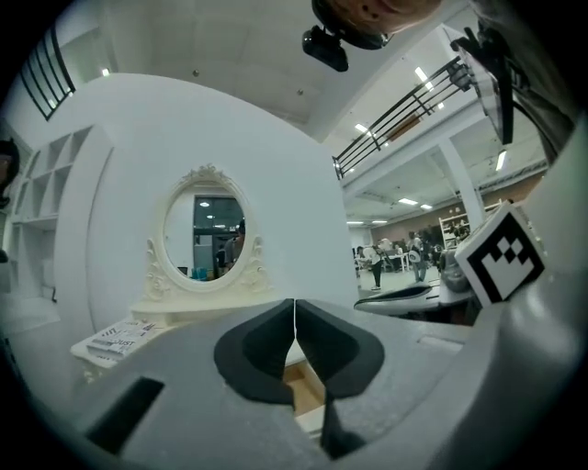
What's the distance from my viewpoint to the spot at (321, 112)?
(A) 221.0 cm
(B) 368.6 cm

(B)

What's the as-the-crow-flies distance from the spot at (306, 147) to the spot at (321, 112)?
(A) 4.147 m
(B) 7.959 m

(A)

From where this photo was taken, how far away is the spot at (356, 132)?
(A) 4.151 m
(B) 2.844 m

(A)

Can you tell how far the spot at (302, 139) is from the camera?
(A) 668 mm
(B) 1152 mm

(B)

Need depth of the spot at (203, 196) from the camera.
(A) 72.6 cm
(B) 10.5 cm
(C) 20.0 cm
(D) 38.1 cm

(A)

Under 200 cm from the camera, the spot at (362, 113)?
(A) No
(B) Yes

(A)

